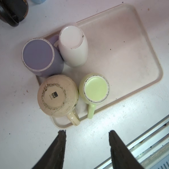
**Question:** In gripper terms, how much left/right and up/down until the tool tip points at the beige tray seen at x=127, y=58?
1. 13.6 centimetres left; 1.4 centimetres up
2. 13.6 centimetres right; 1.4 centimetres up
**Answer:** 2

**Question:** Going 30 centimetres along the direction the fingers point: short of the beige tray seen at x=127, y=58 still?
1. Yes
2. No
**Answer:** 2

